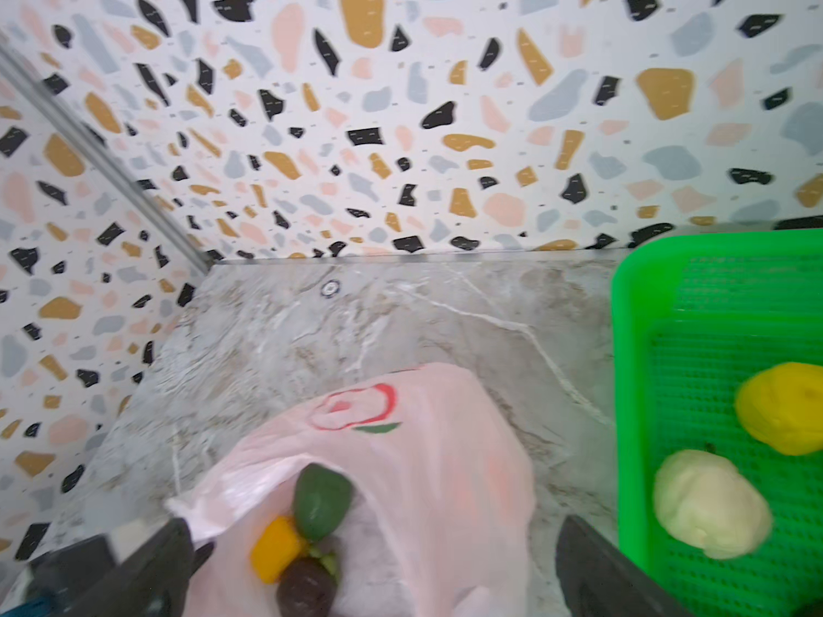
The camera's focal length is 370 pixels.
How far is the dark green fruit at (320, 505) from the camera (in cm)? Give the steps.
Actual span ≈ 6.2 cm
Edge pixels: (294, 494), (344, 517)
Span in pixels = sqrt((344 - 294)^2 + (517 - 494)^2) = 55 px
Depth = focal length * actual span / span in pixels = 370 * 6.2 / 55 = 41.7 cm
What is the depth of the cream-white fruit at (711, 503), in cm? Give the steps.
Actual span ≈ 6.7 cm
Edge pixels: (676, 539), (741, 474)
Span in pixels = sqrt((741 - 676)^2 + (539 - 474)^2) = 92 px
Depth = focal length * actual span / span in pixels = 370 * 6.7 / 92 = 26.9 cm
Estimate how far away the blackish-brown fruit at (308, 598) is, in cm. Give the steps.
Actual span ≈ 5.8 cm
Edge pixels: (283, 573), (327, 616)
Span in pixels = sqrt((327 - 283)^2 + (616 - 573)^2) = 62 px
Depth = focal length * actual span / span in pixels = 370 * 5.8 / 62 = 34.6 cm
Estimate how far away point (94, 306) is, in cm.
71.0
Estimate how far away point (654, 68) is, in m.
0.36
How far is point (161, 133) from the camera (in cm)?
62.1
